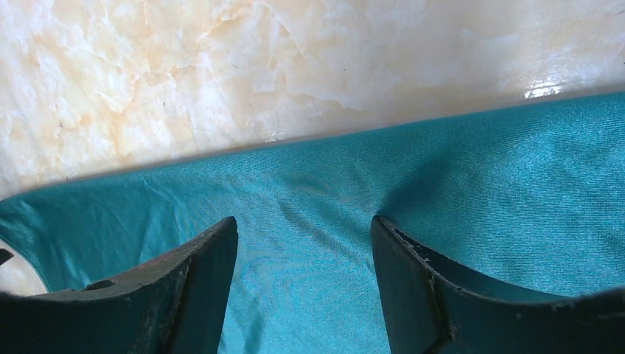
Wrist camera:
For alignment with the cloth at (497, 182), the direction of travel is right.
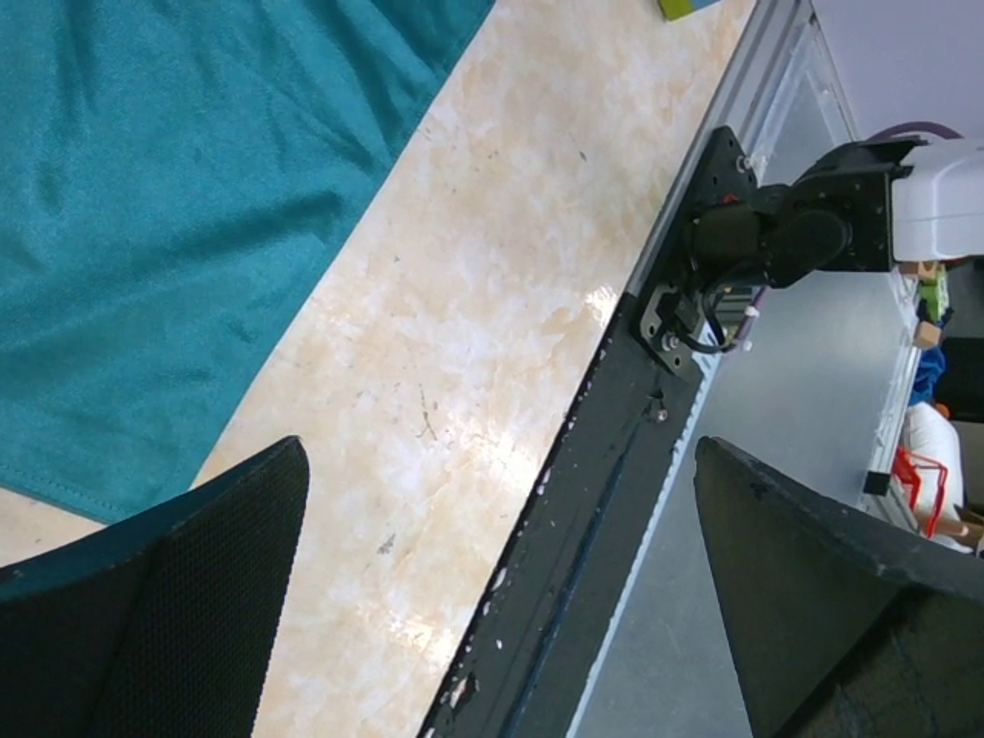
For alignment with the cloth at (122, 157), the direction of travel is left.
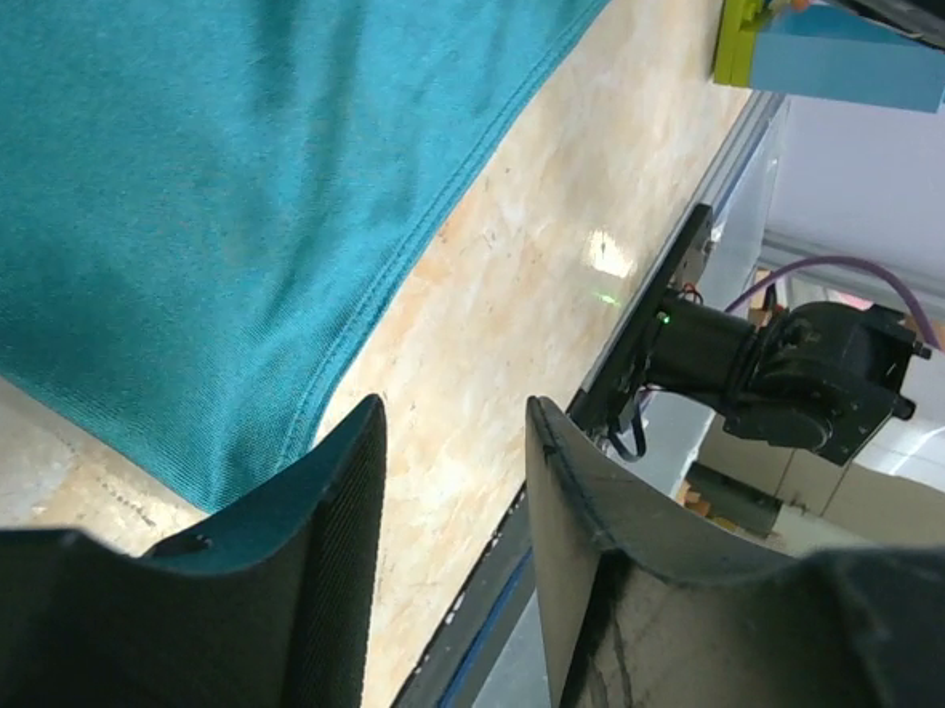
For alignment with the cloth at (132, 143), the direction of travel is left.
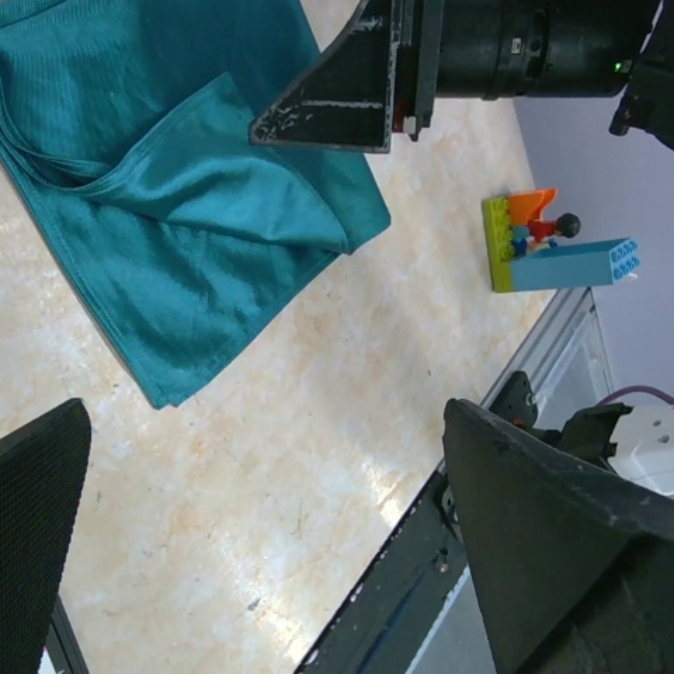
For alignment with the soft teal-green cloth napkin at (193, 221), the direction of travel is left.
